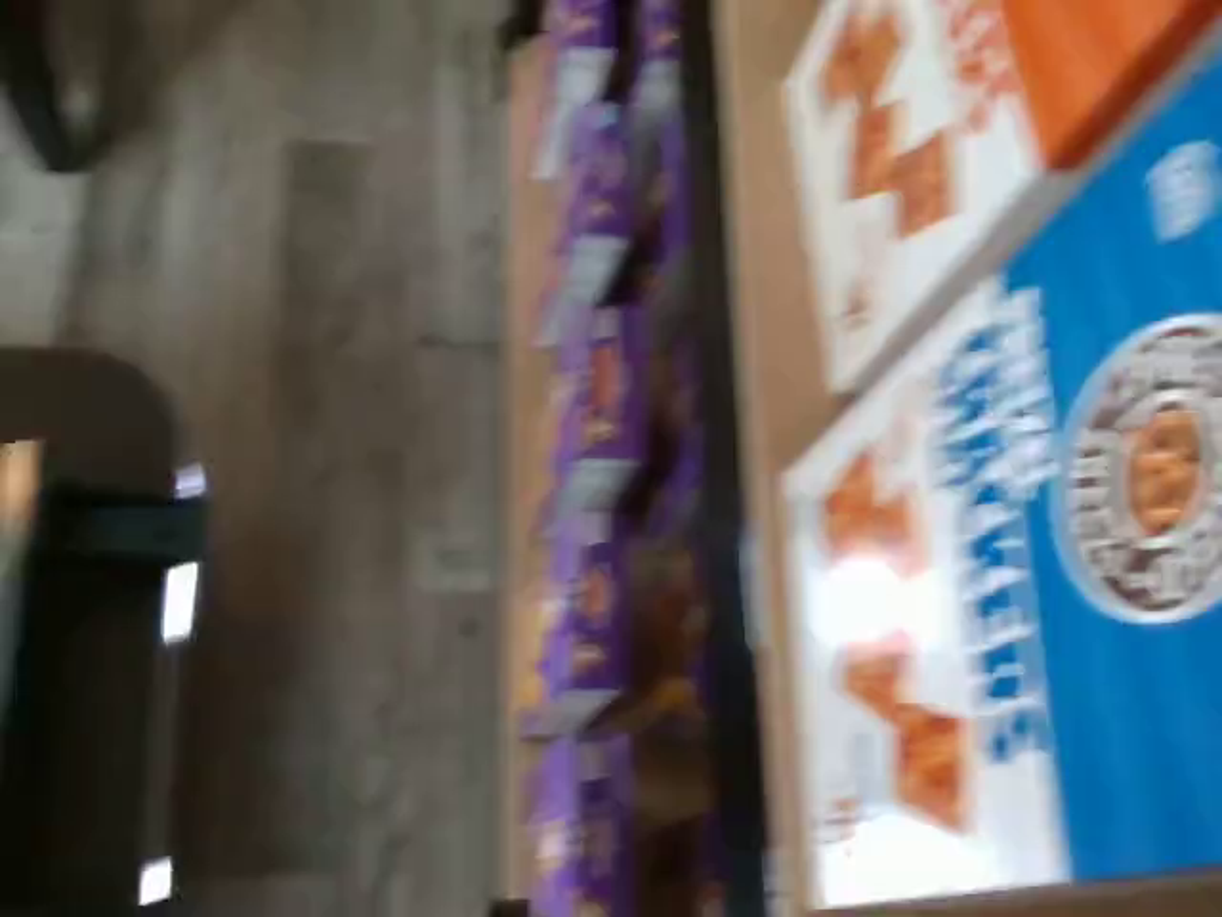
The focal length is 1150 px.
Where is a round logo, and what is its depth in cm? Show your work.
Location: (1138, 495)
Edges: (1137, 331), (1137, 621)
Apparent size = 621 - 331 = 290 px
Actual size ≈ 5.7 cm
Distance = focal length * actual size / apparent size = 1150 * 5.7 / 290 = 22.6 cm
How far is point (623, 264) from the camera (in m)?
1.127
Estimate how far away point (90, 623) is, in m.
0.708
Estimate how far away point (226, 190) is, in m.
1.231
